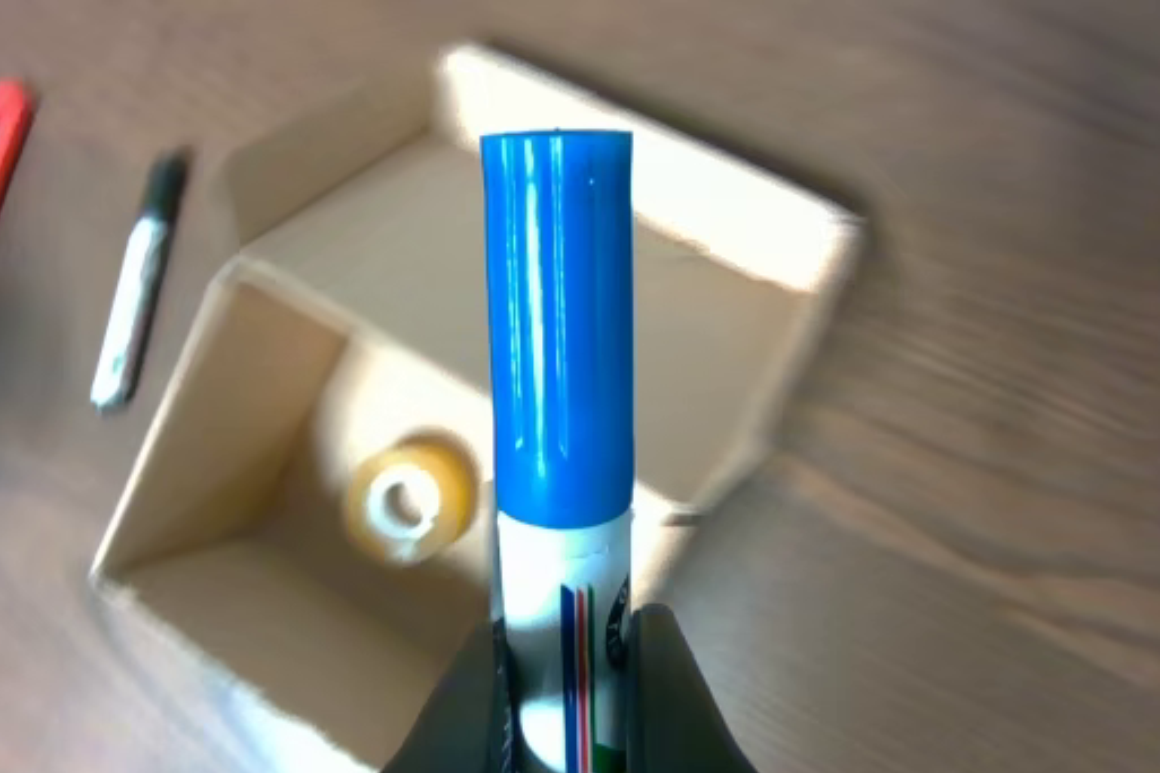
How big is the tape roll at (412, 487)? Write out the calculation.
True span ≈ 6.2 cm
Edge pixels: (347, 502), (475, 502)
Apparent span = 475 - 347 = 128 px
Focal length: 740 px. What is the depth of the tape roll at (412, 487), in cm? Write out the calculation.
Depth = focal length * true span / apparent span = 740 * 6.2 / 128 = 35.8 cm
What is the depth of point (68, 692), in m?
0.417
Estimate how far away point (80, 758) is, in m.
0.416
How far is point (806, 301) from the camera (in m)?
0.317
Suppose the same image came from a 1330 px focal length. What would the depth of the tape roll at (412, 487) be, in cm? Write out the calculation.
Depth = focal length * true span / apparent span = 1330 * 6.2 / 128 = 64.4 cm
